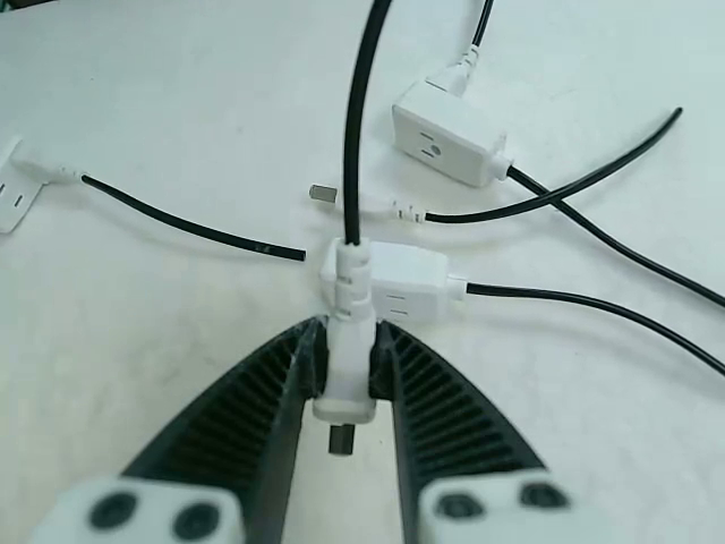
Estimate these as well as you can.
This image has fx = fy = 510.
(1) If I drew a straight line from the plug at pixel (343, 391) to point (247, 342), how long would it be, in cm?
Solution: 10.1cm
(2) If I drew a straight line from point (580, 153) to point (296, 469), how long would it be, in cm?
Solution: 17.9cm
(3) If I drew a straight line from point (310, 424) to point (34, 119), how long would it be, in cm?
Solution: 25.3cm
(4) If I drew a straight line from point (137, 132) to point (329, 36), how long would it be, in cm?
Solution: 11.8cm
(5) How far is the plug at pixel (343, 391) from where the picture was taken, in cm?
Solution: 13.4cm
(6) Which is nearer in depth, point (137, 132) or point (296, 469)?
Solution: Point (296, 469)
(7) How far into the scene is point (310, 424), counting from the camera, in cm?
Solution: 20.5cm
(8) Which one is closer to the lens, point (34, 119) or point (580, 153), in this image?
Solution: Point (580, 153)
